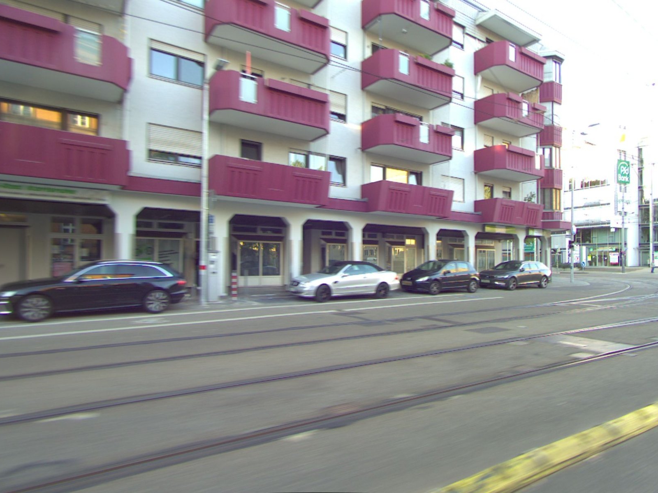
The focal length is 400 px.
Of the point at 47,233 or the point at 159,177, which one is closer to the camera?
the point at 159,177

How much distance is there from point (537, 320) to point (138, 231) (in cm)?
1497

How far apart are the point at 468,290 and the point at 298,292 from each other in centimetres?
929

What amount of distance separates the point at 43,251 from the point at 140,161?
18.3 feet

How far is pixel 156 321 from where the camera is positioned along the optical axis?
9469 mm

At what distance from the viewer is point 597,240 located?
7263 cm

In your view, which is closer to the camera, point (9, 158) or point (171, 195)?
point (9, 158)

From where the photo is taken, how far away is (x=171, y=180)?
1348cm

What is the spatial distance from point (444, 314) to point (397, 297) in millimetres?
4985

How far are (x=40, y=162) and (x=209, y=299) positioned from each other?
6160mm

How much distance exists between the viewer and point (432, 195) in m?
19.4

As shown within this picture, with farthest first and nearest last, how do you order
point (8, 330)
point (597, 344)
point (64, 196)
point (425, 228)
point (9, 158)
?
point (425, 228) > point (64, 196) > point (9, 158) > point (8, 330) > point (597, 344)

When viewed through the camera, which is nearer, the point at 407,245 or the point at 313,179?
the point at 313,179

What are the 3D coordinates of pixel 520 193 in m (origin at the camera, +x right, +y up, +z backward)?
(12.28, 3.25, -26.16)

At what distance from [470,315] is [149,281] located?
8747mm

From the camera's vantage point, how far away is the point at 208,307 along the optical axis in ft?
40.5

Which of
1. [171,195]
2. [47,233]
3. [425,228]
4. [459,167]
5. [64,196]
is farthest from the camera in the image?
[459,167]

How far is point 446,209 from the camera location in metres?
20.1

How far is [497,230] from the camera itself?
2456cm

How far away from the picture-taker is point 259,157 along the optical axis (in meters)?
15.9

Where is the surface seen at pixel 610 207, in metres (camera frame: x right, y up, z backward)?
(46.68, 6.24, -68.16)

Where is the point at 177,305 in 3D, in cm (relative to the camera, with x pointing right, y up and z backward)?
(-467, -176, -1235)

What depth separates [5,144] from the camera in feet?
33.9
